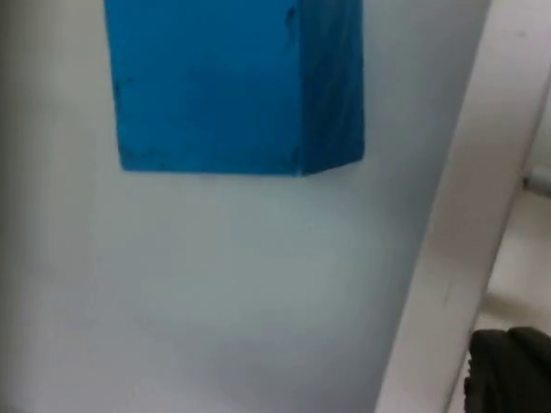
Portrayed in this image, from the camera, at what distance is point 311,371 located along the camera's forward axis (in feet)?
0.649

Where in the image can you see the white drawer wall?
(464, 221)

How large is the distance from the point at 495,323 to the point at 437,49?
0.262 feet

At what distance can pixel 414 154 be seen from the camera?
17.1 cm

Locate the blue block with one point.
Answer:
(234, 71)

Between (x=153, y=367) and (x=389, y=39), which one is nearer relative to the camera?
(x=389, y=39)

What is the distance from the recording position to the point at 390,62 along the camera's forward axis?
0.566 feet

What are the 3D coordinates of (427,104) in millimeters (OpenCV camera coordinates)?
(44, -30, 168)

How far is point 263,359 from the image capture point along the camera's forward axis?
0.207m

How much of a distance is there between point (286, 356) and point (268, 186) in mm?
60

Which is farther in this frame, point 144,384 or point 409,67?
point 144,384

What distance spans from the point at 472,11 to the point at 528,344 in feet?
0.312

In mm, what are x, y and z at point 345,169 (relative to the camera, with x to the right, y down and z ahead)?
(22, -12, 184)

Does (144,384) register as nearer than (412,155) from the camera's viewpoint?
No

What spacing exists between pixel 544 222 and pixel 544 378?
7.0 cm

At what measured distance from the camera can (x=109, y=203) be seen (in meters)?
0.214

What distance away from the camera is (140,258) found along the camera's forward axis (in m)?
0.222

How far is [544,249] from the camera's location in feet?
0.509

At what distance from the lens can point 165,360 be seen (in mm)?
230
